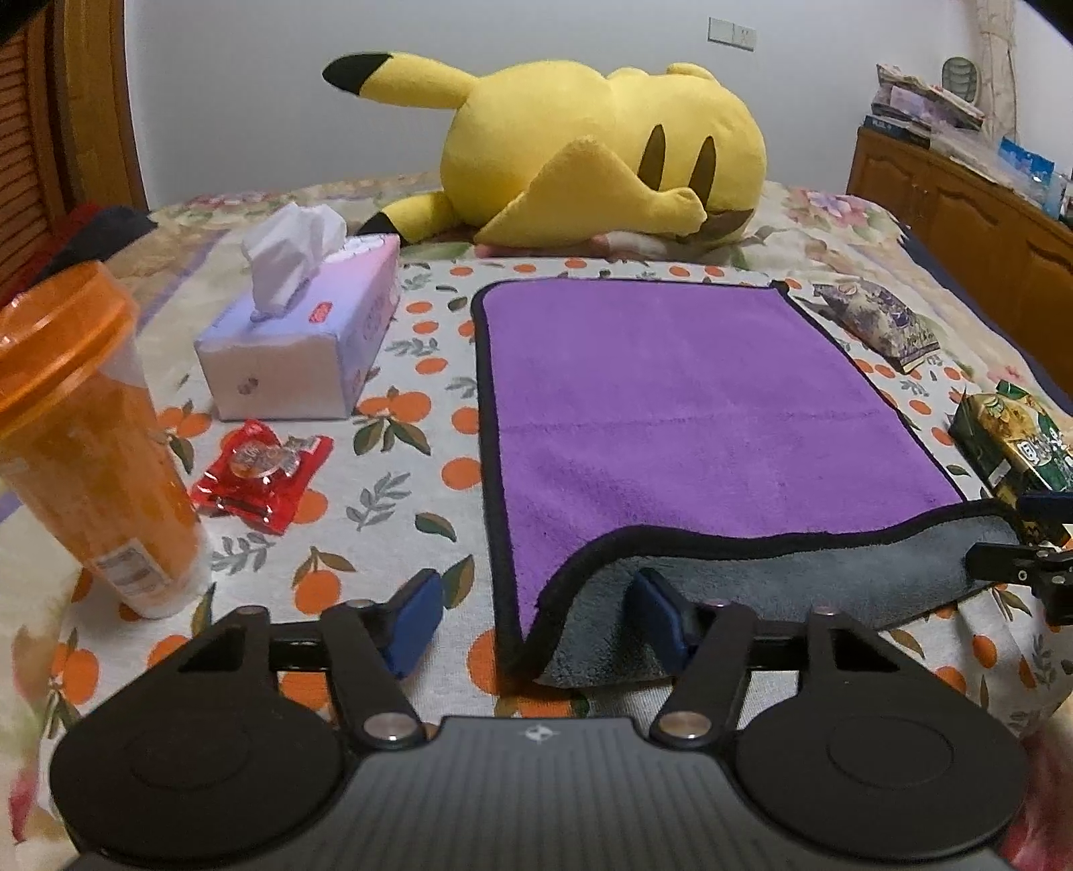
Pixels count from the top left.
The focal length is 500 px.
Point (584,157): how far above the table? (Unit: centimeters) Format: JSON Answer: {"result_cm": 10.4}
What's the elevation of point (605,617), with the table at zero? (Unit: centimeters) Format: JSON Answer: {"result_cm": 3.4}
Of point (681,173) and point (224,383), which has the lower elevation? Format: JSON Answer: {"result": "point (224,383)"}
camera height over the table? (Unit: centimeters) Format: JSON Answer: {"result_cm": 16.8}
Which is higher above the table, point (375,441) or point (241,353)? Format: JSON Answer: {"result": "point (241,353)"}
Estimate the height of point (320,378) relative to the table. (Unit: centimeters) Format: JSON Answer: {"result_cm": 2.8}
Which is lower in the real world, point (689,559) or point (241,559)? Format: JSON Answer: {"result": "point (241,559)"}
